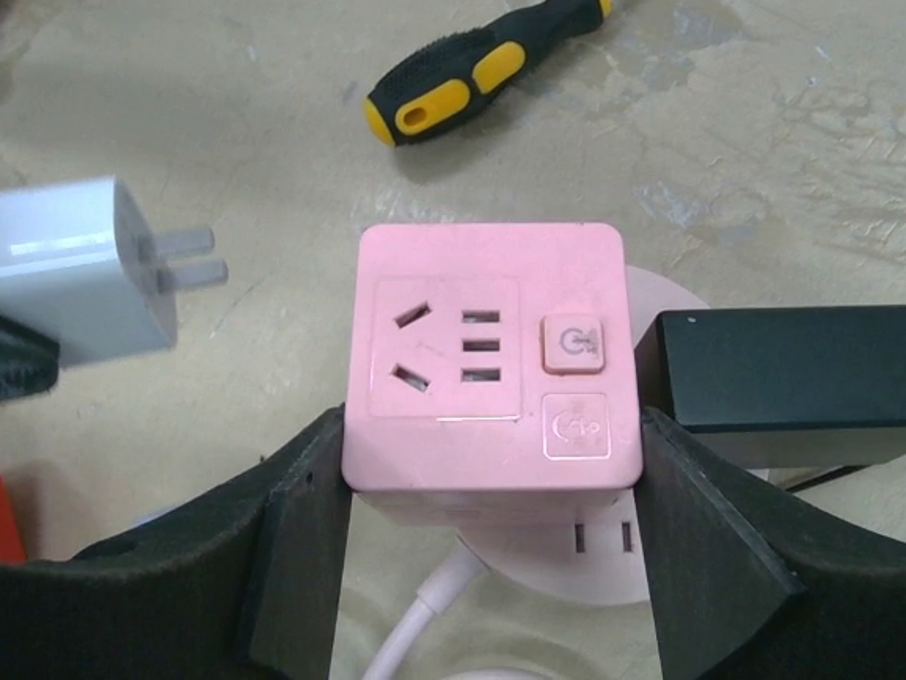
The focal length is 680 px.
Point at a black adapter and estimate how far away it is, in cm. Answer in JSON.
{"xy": [804, 388], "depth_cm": 15.3}
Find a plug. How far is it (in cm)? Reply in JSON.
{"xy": [51, 255], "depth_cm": 13.1}
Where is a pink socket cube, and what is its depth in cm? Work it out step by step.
Position in the image: (490, 398)
Edges: (489, 225), (493, 523)
Size in pixels = sqrt((493 - 489)^2 + (523 - 225)^2) = 298 px
Real size: about 6.5 cm
Distance from the camera = focal length * real size / size in pixels = 680 * 6.5 / 298 = 14.8 cm
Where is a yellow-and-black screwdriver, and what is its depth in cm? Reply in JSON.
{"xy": [435, 91], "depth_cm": 24.3}
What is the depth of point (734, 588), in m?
0.086
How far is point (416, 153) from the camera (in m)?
0.270
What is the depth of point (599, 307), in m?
0.144
